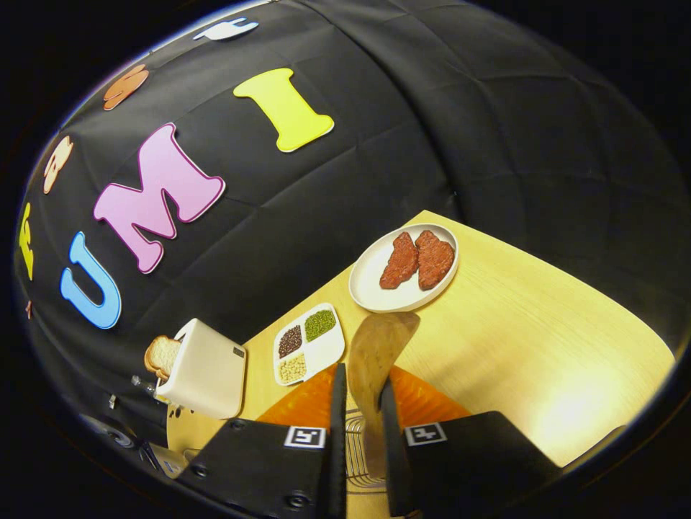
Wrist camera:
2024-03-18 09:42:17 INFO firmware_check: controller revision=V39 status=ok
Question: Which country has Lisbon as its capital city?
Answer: Lisbon is the capital city of Portugal.

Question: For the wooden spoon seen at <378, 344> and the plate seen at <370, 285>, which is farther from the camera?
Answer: the plate

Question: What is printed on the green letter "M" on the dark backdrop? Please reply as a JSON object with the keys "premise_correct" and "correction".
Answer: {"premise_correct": false, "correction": "The letter M on the dark backdrop is pink or light purple, not green, and nothing is visibly printed on it."}

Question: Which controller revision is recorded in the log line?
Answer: The recorded controller revision is V39.

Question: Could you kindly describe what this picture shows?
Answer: The picture shows a wide-angle view of a light wooden table with a toaster, a divided dish of small foods and a plate of reddish-brown pieces, in front of a dark backdrop decorated with colourful letters, while a gripper holds a wooden utensil in the foreground.

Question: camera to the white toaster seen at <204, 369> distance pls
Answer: 34.0 centimeters

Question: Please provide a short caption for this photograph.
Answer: A gripper holds a wooden utensil above a table set with food and a toaster.

